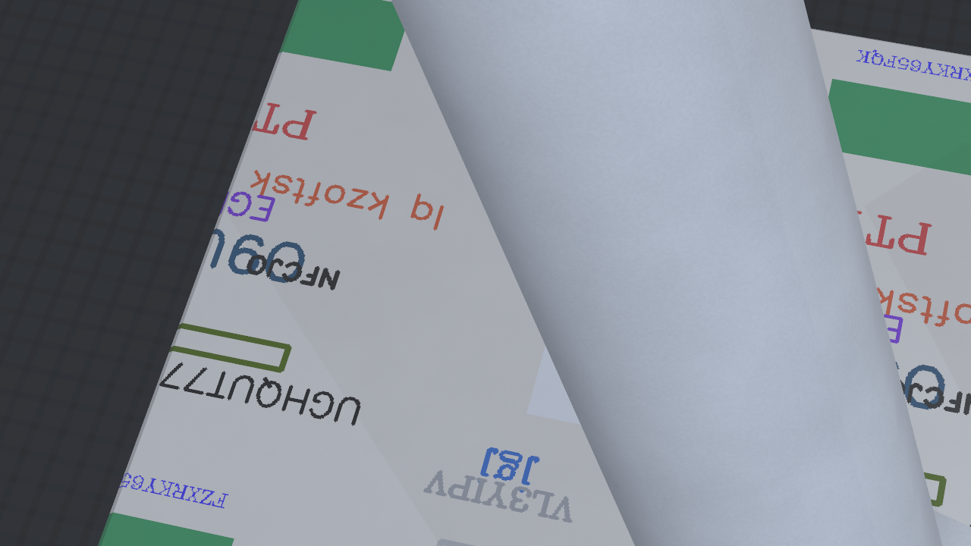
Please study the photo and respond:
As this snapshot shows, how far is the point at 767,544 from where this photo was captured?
1.691 feet

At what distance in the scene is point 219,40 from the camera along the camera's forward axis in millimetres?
2106

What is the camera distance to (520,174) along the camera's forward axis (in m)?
0.42

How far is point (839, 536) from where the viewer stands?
52.1cm

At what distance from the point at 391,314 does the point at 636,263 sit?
533mm

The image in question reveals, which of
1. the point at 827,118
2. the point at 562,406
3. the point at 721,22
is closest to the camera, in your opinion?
the point at 721,22

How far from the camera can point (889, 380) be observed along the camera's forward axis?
20.30 inches

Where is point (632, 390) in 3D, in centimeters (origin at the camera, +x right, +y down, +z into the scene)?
(3.0, 2.4, 47.5)

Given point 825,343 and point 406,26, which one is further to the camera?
point 825,343

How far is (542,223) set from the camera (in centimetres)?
43.6

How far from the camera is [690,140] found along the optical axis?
16.35 inches

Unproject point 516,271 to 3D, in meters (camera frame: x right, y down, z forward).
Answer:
(0.006, 0.000, 0.465)

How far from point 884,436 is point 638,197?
121mm

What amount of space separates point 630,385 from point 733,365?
22 mm

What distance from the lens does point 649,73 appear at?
0.40m

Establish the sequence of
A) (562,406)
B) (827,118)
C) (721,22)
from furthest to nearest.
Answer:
(562,406) → (827,118) → (721,22)

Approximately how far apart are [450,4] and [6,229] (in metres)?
1.67

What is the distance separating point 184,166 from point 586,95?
5.443ft

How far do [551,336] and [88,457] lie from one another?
4.788 ft

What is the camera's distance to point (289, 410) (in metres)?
0.94

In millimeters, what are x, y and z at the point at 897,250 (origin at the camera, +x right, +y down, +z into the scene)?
(171, -9, 970)

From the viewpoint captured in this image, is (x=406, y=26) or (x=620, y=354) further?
(x=620, y=354)
